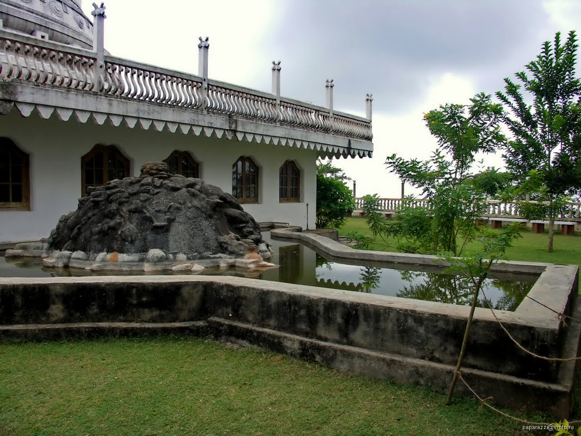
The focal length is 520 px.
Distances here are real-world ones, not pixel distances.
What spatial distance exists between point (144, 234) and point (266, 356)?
2.71 m

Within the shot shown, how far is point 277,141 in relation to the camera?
43.2 feet

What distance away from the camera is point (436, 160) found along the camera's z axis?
8.55 m

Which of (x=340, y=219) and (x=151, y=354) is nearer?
(x=151, y=354)

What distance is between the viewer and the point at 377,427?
10.1 feet

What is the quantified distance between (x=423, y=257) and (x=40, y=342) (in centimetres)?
434

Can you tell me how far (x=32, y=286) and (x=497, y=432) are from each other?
3759mm

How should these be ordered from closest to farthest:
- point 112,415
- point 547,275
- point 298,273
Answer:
point 112,415, point 547,275, point 298,273

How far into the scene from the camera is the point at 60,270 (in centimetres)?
607

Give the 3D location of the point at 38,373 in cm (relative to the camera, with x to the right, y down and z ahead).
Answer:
(-185, 114, 382)

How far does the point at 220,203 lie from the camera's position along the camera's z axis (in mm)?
6621

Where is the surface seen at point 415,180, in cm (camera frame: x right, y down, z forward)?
(203, -61, 848)

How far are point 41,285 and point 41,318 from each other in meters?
0.29

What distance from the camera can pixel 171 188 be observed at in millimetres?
6590

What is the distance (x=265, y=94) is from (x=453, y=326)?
10273 mm

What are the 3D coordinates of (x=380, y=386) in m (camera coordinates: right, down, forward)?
(0.63, 1.17, 3.63)

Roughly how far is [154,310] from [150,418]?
5.01 feet

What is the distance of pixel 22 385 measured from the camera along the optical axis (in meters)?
3.62

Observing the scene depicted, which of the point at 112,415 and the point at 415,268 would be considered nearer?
the point at 112,415

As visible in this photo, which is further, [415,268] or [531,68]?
[531,68]

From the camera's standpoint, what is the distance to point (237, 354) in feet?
13.8

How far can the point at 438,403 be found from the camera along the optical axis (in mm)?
3381

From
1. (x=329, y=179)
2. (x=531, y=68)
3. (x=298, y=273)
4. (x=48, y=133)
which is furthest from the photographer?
(x=329, y=179)
